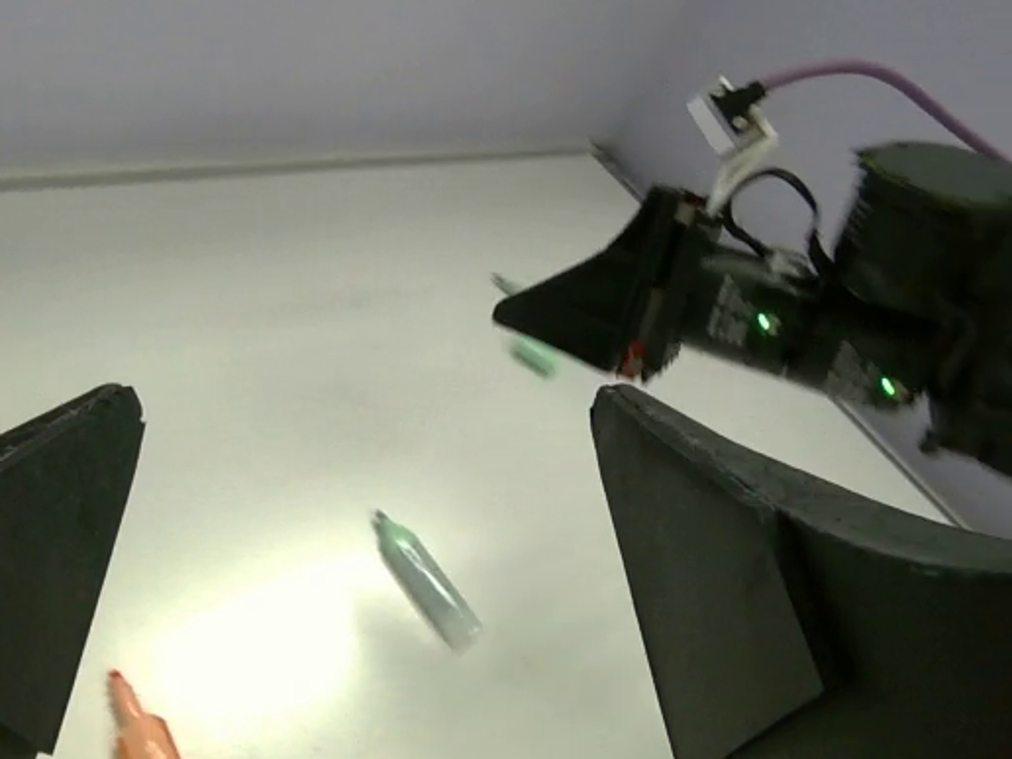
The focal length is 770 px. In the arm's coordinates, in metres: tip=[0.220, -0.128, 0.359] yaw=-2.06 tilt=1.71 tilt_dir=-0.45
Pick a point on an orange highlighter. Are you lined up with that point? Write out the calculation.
Orange highlighter: at (146, 746)
Where the gripper would land if lowered straight down: below the picture
Error right in the picture ≈ -0.032 m
Error up in the picture ≈ 0.041 m
Picture right, in the arm's axes = (cos(yaw), sin(yaw)) = (cos(-2.06), sin(-2.06)) = (-0.470, -0.883)
Picture up, in the arm's axes = (-sin(yaw), cos(yaw)) = (0.883, -0.470)
Move = error right * picture right + error up * picture up = -0.032 * (-0.470, -0.883) + 0.041 * (0.883, -0.470) = (0.051, 0.009) m
New position = tip + move = (0.220, -0.128) + (0.051, 0.009) = (0.271, -0.119) m
Length of the move = sqrt(0.051^2 + 0.009^2) = 0.052 m
Lined up (within 0.02 m)? 0.052 >= 0.02, so no
